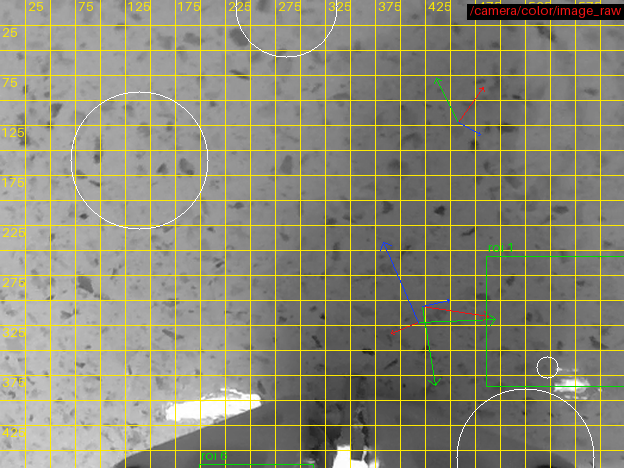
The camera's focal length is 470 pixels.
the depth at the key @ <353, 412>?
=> 91 mm.
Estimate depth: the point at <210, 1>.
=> The camera is 77 mm from the point at <210, 1>.
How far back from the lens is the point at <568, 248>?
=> The camera is 75 mm from the point at <568, 248>.
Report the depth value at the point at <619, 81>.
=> Maybe 67 mm.
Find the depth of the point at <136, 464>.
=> Close to 66 mm.
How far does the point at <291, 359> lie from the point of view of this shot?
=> That's 93 mm.
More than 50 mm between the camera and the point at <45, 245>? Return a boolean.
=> true
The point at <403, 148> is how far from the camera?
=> Roughly 77 mm from the viewpoint.
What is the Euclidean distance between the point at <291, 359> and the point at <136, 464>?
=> ~35 mm
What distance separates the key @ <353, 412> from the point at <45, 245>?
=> Straight line: 71 mm.
